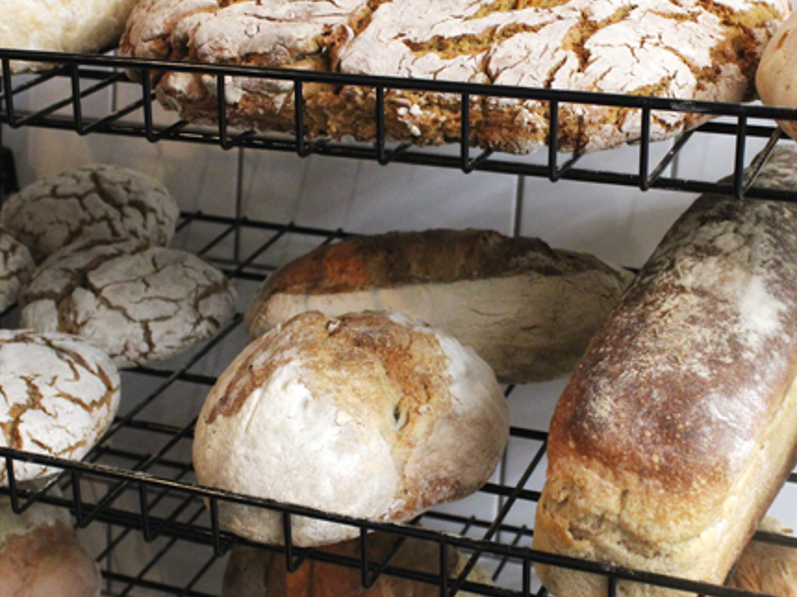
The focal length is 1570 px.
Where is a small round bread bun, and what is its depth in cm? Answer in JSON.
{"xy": [347, 423], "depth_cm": 87.1}
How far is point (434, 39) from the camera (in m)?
0.846
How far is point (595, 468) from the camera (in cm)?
80.9
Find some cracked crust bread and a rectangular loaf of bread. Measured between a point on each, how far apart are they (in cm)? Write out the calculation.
Cracked crust bread: pixel (462, 21), depth ≈ 85.4 cm
Rectangular loaf of bread: pixel (712, 388), depth ≈ 81.8 cm
Difference in the image plane ≈ 23.6 cm
Depth difference = 85.4 - 81.8 = 3.6 cm
Distance = √(difference in the image plane² + depth difference²) = √(23.6² + 3.6²) = 23.9 cm
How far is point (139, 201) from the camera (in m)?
1.204
